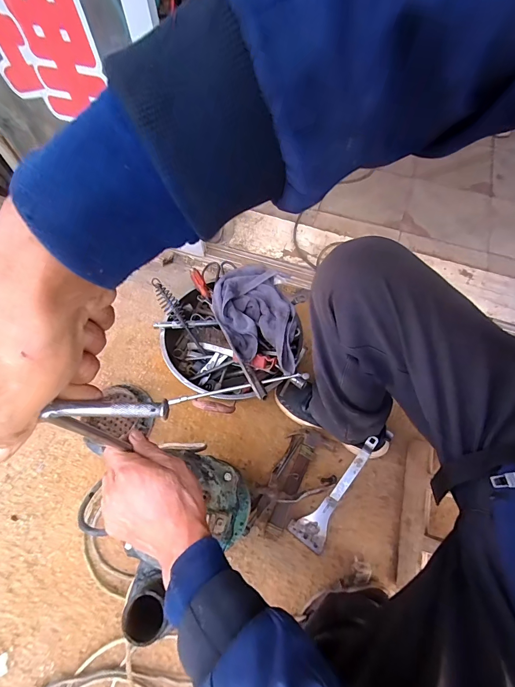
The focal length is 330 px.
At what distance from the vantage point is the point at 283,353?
678 millimetres

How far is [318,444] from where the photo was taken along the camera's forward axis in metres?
0.81

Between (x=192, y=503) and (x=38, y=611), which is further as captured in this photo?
(x=38, y=611)

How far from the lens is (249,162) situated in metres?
0.12

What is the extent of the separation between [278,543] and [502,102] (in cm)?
80.9

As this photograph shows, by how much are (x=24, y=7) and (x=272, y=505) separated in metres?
1.19

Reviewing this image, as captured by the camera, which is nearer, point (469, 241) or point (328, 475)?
point (328, 475)

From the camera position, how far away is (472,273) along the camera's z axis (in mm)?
1196

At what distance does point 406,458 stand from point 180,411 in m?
0.59

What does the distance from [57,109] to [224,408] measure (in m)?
0.92

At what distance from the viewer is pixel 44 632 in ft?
2.21

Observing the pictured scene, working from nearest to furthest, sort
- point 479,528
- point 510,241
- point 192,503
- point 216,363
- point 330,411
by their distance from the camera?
point 192,503
point 479,528
point 330,411
point 216,363
point 510,241

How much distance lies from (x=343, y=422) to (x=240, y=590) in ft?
1.49

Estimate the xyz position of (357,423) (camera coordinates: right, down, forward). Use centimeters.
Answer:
(20.8, 16.6, 68.2)

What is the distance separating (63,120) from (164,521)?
1.08m

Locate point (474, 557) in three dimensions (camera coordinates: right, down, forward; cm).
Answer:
(23.8, 23.6, 36.1)

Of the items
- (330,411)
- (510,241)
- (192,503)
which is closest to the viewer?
(192,503)

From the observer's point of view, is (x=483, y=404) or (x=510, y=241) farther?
(x=510, y=241)

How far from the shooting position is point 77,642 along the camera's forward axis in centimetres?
66.3

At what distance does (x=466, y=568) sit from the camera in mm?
356

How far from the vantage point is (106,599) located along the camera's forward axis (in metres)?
0.69

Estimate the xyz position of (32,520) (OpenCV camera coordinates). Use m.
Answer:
(-0.514, 0.405, 0.750)

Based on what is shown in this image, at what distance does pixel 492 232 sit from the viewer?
53.70 inches
